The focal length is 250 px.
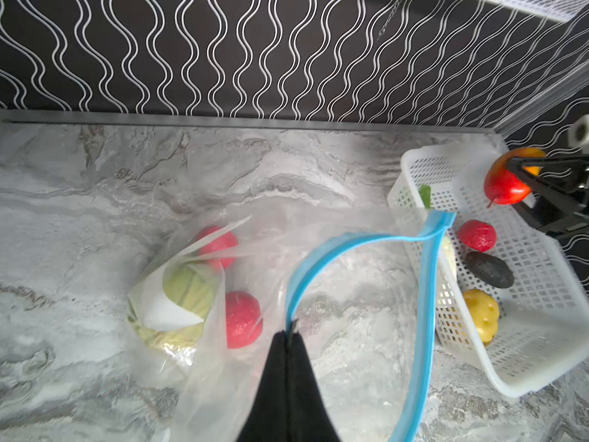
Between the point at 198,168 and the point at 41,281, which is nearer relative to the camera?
the point at 41,281

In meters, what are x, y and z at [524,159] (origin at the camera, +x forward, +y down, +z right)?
(0.300, -0.070, 0.279)

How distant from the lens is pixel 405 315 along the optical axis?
43.9 centimetres

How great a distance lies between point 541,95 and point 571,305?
1.727ft

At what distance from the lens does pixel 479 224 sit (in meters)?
0.486

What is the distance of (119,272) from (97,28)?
0.302 m

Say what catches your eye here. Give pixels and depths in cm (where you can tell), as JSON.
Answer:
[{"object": "green cabbage", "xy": [189, 291], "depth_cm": 28.3}, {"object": "blue zipper", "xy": [426, 306]}]

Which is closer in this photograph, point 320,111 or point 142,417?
point 142,417

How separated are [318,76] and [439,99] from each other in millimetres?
329

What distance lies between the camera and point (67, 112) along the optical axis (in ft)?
1.287

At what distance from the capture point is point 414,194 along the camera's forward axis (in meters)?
0.399

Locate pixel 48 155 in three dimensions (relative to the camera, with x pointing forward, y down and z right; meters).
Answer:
(0.349, -0.090, -0.359)

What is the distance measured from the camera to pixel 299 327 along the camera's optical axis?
1.246 feet

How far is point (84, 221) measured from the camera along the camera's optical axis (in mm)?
337

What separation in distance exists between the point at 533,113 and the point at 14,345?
1138 millimetres

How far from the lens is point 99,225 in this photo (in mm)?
341

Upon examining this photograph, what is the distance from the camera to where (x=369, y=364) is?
39.4 centimetres

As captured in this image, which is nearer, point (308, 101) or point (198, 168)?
point (198, 168)
